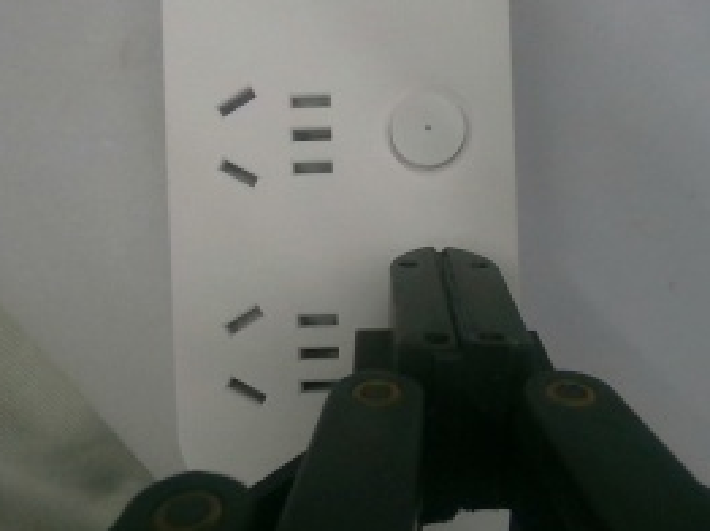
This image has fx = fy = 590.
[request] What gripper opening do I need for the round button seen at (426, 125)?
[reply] approx. 1.4 cm
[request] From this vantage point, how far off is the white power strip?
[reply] approx. 11.3 cm
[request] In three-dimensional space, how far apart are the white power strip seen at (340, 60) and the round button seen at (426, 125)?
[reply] approx. 2.1 cm
